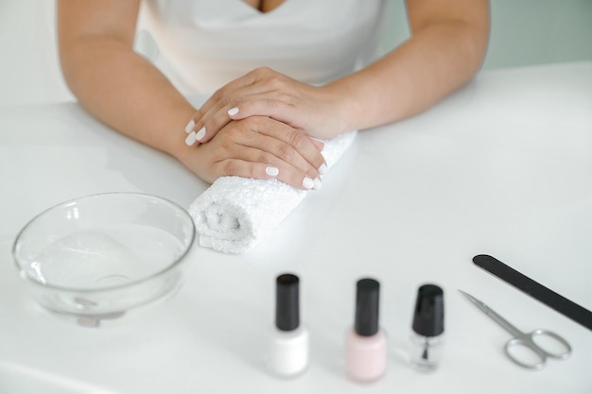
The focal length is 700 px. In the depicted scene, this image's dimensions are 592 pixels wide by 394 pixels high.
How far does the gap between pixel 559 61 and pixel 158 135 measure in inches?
39.3

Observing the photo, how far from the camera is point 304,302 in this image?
69cm

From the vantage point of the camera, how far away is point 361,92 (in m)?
0.99

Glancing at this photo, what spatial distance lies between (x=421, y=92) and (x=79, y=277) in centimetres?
58

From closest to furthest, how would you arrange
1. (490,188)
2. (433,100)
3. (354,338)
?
(354,338)
(490,188)
(433,100)

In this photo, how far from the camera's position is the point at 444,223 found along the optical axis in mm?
811

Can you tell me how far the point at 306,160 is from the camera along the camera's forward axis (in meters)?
0.86

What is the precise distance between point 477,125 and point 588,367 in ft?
1.62

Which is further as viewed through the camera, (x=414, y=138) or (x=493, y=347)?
(x=414, y=138)

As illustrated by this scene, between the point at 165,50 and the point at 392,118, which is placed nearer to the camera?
the point at 392,118

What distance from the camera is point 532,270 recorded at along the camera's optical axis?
731 mm

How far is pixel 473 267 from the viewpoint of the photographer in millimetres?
735

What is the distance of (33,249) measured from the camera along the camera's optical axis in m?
0.68

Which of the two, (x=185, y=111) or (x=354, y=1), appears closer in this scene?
(x=185, y=111)

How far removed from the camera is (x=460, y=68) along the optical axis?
3.55ft

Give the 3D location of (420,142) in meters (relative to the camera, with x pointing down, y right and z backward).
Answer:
(-0.08, 0.18, -0.99)

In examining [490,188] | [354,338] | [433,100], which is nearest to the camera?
[354,338]

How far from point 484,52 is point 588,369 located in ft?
2.15

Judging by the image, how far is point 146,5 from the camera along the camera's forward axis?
4.19 feet

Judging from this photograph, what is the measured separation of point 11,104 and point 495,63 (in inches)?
42.2

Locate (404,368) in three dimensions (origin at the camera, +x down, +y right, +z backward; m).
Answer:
(0.15, 0.09, -0.61)

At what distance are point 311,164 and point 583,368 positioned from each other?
39 cm

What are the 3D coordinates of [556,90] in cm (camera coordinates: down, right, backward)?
(-17, 41, -109)
